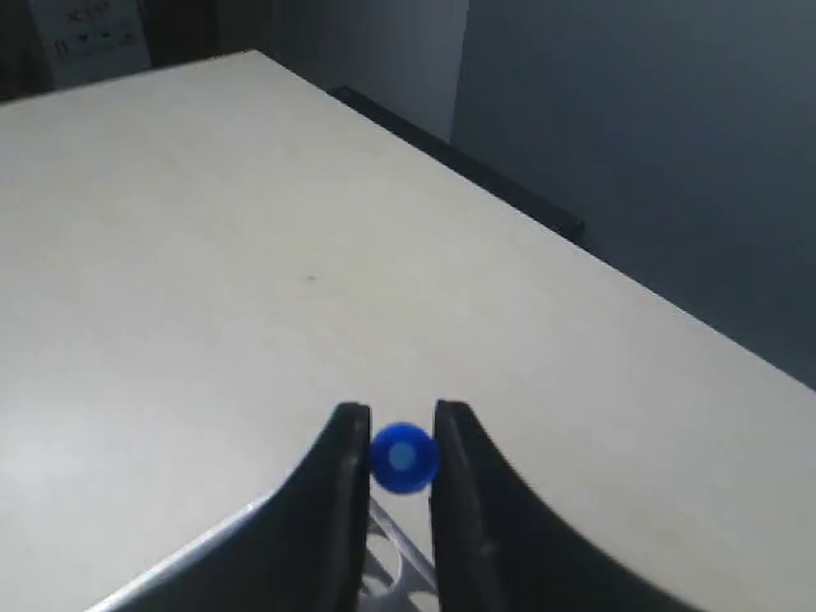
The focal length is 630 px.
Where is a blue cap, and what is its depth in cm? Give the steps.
Location: (404, 457)
Opposite edges: (404, 422), (404, 494)
Span in pixels = 494 - 422 = 72 px
Physical span ~ 1.2 cm
Distance = focal length * physical span / span in pixels = 630 * 1.2 / 72 = 10.5 cm
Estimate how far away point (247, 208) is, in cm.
52.7
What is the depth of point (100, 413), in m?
0.36
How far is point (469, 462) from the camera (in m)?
0.09
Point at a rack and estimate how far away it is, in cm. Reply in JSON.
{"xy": [381, 571], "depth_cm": 21.9}
